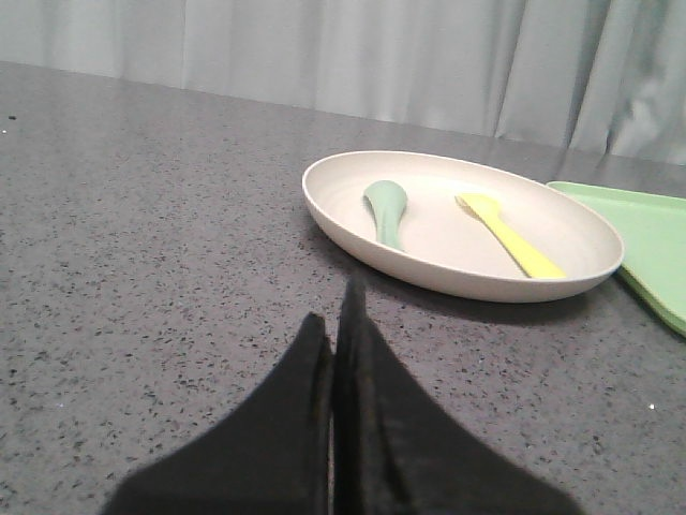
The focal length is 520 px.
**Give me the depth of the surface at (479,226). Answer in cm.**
41.7

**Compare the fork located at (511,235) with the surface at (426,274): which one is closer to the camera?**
surface at (426,274)

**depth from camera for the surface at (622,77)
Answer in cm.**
73.4

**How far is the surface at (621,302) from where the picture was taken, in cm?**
34.2

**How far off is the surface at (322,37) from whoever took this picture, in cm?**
71.0

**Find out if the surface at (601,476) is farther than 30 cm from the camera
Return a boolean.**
false

